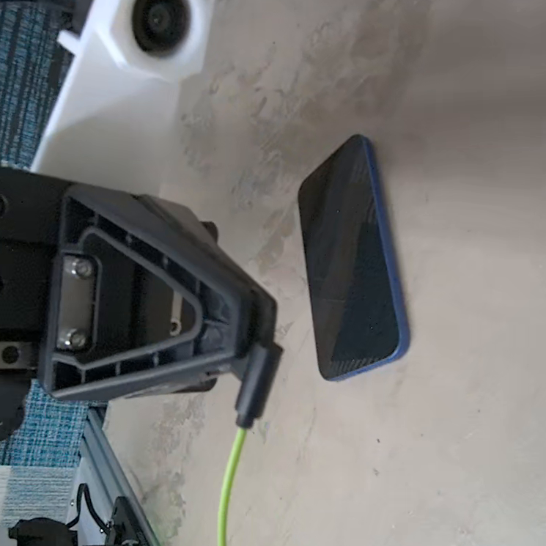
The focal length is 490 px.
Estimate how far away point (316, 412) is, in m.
0.348
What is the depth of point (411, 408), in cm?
28.1
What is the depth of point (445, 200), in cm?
28.4
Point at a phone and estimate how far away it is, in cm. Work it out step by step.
Location: (349, 255)
Edges: (330, 157), (367, 369)
Apparent size = √((367 − 330)² + (369 − 157)²) = 215 px
True size ≈ 15.0 cm
Distance from the camera = focal length × true size ÷ apparent size = 490 × 15.0 ÷ 215 = 34.2 cm
